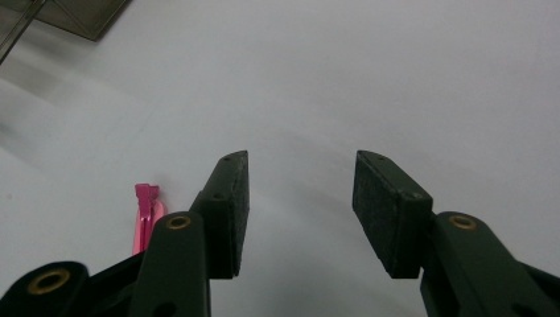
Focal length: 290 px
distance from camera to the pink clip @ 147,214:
14.2 cm
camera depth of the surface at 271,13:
18.7 cm
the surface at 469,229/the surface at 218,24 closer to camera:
The surface at 469,229
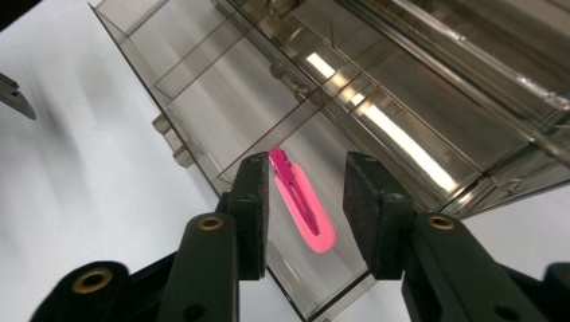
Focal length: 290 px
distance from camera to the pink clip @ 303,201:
13.3 cm
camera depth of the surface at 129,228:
19.3 cm
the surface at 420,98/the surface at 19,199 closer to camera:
The surface at 420,98
